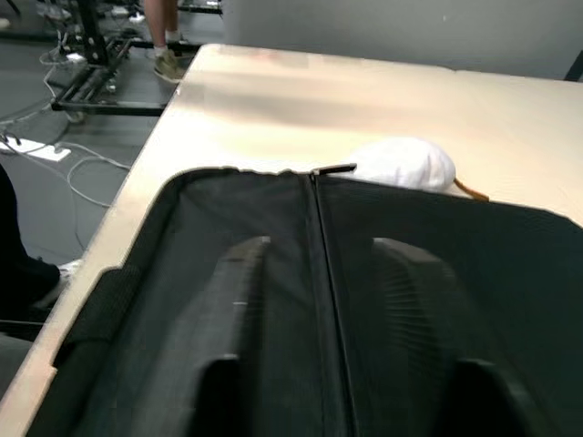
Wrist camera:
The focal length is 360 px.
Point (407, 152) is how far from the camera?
It's about 28.3 cm away.
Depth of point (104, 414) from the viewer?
The depth is 13.1 cm.
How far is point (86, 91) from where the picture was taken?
Maybe 154.4 cm.
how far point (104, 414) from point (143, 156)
About 25.1 cm.
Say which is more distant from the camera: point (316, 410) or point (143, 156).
Point (143, 156), I'd say.
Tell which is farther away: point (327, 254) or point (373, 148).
Probably point (373, 148).
